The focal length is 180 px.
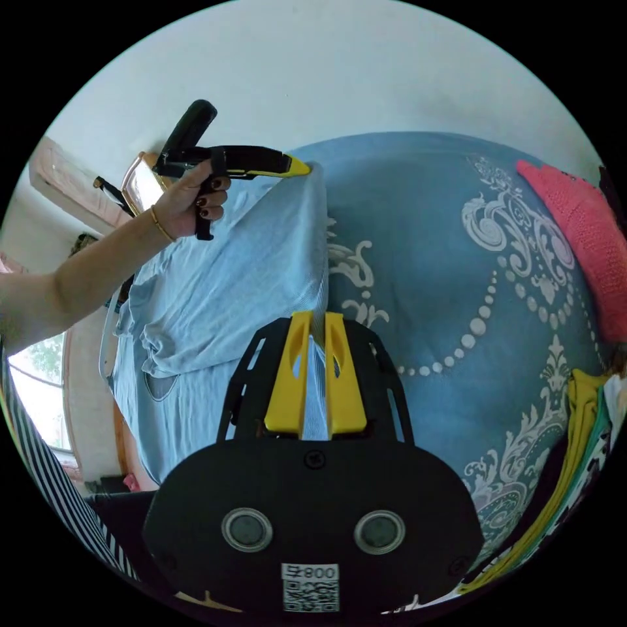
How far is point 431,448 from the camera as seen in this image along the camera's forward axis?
15.6 centimetres

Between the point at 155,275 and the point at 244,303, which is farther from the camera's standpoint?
the point at 155,275

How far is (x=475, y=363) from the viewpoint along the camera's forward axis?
16.4cm

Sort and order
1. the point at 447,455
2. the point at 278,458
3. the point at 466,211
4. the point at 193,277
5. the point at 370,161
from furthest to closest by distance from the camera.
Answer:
the point at 193,277
the point at 370,161
the point at 466,211
the point at 447,455
the point at 278,458

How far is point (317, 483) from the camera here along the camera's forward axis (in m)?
0.039

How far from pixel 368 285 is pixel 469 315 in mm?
140

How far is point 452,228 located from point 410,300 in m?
0.139

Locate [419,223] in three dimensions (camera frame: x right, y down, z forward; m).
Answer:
(0.160, -0.145, 0.235)

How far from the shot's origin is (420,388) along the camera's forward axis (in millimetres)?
184

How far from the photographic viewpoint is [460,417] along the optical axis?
0.504 ft

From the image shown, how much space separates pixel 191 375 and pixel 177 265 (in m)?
0.380

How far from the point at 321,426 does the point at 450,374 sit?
172mm

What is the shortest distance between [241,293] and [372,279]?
0.749 ft

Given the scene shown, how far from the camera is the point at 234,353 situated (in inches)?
11.66

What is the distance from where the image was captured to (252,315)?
30.0 centimetres

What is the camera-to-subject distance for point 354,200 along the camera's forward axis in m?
0.291

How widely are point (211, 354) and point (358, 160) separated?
20.14 inches

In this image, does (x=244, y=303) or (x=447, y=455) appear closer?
(x=447, y=455)

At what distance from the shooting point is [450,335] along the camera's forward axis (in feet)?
0.609

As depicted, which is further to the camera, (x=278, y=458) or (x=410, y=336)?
(x=410, y=336)

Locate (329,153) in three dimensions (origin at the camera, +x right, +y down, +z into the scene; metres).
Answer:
(0.036, -0.421, 0.360)

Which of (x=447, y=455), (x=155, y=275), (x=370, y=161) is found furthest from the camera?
(x=155, y=275)

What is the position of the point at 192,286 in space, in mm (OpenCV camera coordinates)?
(-308, -80, 399)
